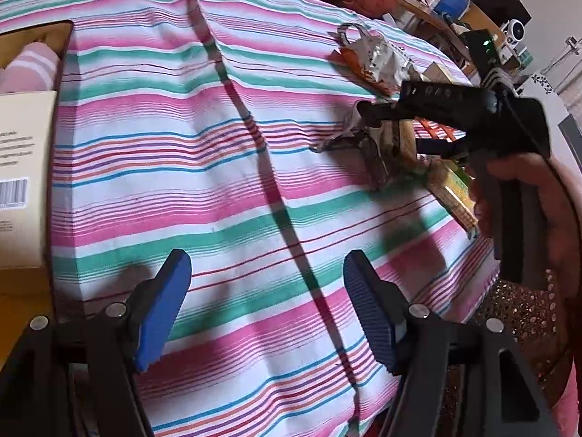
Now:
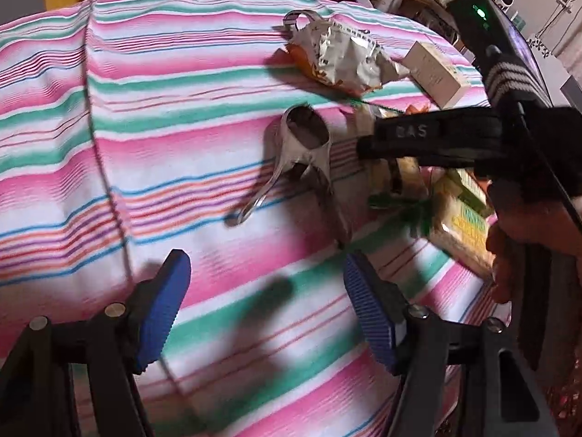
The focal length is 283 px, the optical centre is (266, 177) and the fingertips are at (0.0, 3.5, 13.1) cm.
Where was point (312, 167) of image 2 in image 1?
[368, 137]
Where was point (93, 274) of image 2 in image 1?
[226, 172]
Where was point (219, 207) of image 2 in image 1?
[312, 142]
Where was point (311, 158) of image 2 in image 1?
[368, 131]
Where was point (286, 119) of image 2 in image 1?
[357, 104]
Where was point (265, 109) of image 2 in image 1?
[332, 90]
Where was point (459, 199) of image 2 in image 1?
[452, 172]
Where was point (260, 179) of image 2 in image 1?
[334, 132]
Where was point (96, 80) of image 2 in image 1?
[216, 41]
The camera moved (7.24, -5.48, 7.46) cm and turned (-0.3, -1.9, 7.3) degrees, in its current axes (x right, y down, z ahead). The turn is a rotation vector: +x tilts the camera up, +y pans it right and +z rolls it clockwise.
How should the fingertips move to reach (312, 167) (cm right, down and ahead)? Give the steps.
In image 1: (368, 137)
Lens distortion: too large to triangulate
Estimated depth ≈ 18.3 cm
Right of the camera = (x - centre x) · depth / focal length = (312 - 266) · 18.3 / 283 = 3.0 cm
Down from the camera = (y - centre y) · depth / focal length = (167 - 177) · 18.3 / 283 = -0.6 cm
Offset = (right, down, depth) - fingertips = (3.0, -0.6, 18.3) - (0.0, 3.5, 13.1) = (3.0, -4.1, 5.2) cm
Between the fingers? no
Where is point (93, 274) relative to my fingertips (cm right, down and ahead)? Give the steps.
In image 1: (226, 172)
Lens distortion: too large to triangulate
Estimated depth ≈ 12.5 cm
Right of the camera ≈ -9.3 cm
Down from the camera ≈ 5.2 cm
Offset = (right, down, depth) - fingertips = (-9.3, 5.2, 12.5) - (0.0, 3.5, 13.1) = (-9.3, 1.7, -0.6) cm
Between the fingers? no
